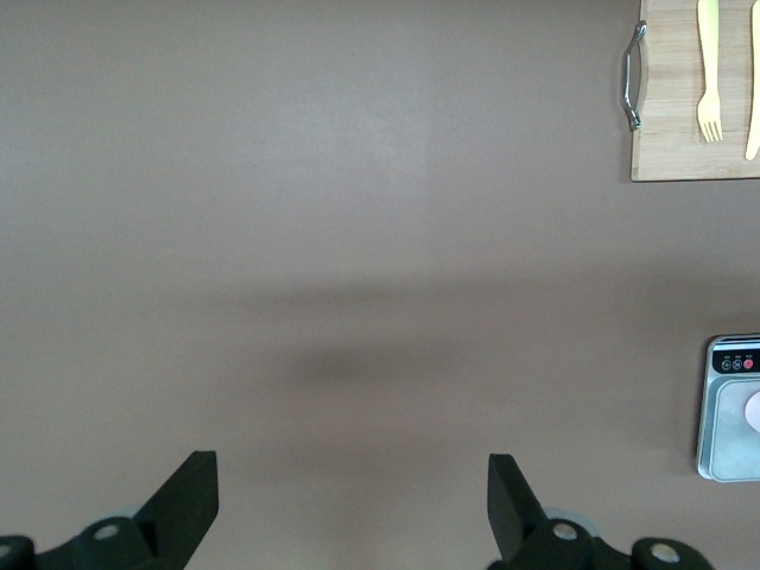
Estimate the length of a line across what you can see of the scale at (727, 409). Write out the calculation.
True size ≈ 19.7 cm
Edges: (727, 336), (727, 481)
Apparent size = 481 - 336 = 145 px
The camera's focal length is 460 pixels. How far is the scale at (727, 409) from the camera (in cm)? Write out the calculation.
Depth = focal length · true size / apparent size = 460 · 19.7 / 145 = 62.5 cm
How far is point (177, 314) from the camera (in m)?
0.571
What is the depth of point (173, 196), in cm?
54.4
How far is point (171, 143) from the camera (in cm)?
53.3
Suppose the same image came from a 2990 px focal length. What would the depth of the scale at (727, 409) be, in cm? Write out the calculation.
Depth = focal length · true size / apparent size = 2990 · 19.7 / 145 = 406.2 cm
